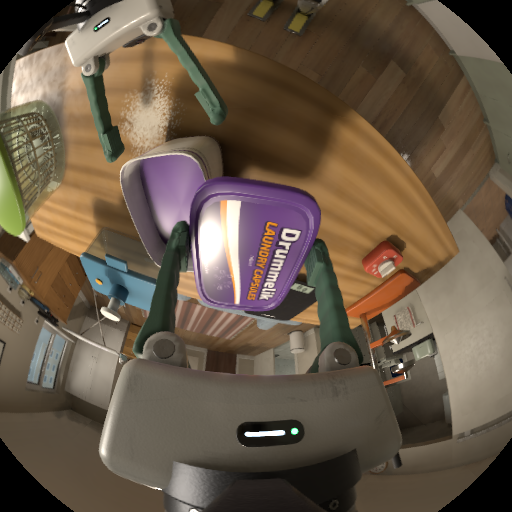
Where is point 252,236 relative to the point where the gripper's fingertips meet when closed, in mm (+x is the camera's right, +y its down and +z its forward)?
(2, -6, -17)

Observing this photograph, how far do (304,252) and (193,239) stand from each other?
0.332ft

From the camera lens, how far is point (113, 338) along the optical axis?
2798 mm

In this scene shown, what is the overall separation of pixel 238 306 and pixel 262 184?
0.564 ft

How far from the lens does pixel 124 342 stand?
9.876 feet

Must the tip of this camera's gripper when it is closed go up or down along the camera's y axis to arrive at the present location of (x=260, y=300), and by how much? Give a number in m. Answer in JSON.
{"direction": "down", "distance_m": 0.067}

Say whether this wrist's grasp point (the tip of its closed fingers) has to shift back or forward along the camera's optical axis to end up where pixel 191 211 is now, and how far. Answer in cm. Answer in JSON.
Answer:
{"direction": "back", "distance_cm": 3.8}

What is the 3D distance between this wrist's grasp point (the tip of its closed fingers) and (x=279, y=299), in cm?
9.3

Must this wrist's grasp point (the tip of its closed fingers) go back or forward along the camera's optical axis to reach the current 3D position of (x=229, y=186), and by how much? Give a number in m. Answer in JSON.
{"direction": "back", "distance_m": 0.052}

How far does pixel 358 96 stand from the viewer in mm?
714

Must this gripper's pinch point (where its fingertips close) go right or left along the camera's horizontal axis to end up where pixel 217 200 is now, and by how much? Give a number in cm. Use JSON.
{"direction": "left", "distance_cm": 2.3}

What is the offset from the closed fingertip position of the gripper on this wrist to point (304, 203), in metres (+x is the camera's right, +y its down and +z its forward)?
(0.041, -0.028, -0.043)

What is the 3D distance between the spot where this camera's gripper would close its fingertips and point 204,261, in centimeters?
4.9

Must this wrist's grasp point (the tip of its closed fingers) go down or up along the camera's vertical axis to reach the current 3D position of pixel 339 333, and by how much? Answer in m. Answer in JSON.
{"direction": "down", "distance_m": 0.051}

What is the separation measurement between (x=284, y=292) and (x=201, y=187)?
151 millimetres

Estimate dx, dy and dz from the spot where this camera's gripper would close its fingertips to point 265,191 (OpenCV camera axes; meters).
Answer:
(0.012, -0.034, -0.049)

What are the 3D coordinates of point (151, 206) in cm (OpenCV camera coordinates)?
(-14.4, -6.8, 22.7)

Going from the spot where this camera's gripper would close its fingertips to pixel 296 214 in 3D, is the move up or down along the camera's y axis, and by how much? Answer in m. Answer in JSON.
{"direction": "up", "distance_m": 0.021}

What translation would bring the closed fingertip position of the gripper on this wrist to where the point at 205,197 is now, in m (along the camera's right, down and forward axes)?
(-0.032, -0.032, -0.046)

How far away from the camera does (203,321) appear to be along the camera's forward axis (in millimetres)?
2848
